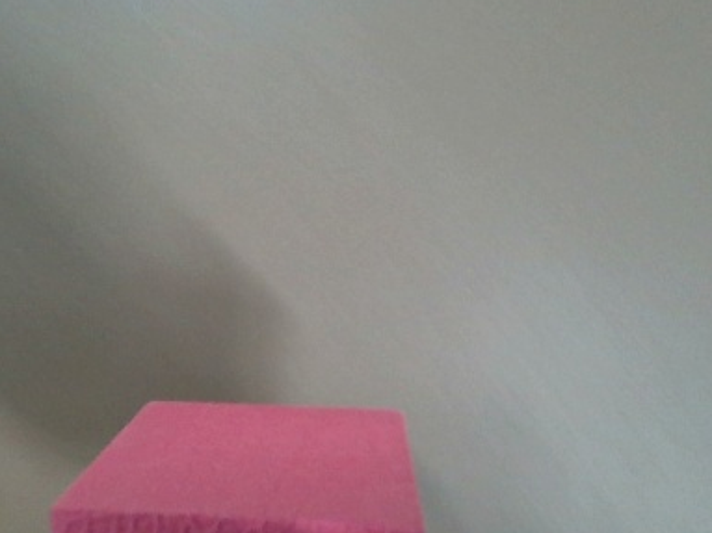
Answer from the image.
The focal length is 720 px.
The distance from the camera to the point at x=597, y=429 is 238 mm.
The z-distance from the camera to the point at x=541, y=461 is 237 mm.
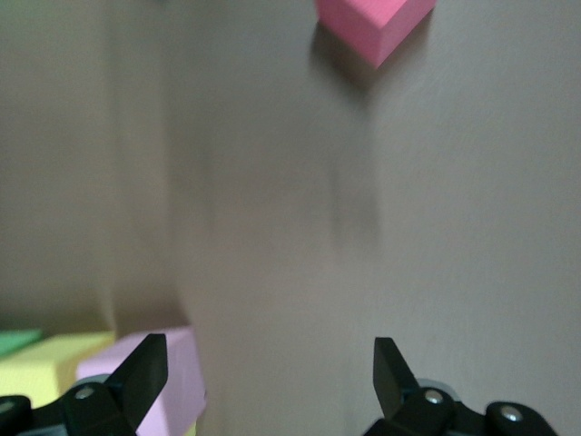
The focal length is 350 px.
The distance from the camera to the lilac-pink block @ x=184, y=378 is 259 mm.
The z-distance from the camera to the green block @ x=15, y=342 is 296 mm.
